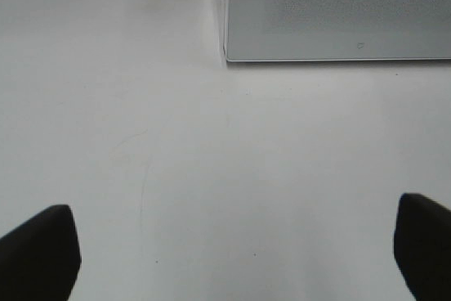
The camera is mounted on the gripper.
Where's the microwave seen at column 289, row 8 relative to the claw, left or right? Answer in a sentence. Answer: Horizontally, the microwave seen at column 289, row 8 is offset from the gripper to the right.
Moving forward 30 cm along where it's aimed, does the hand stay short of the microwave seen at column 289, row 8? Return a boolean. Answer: True
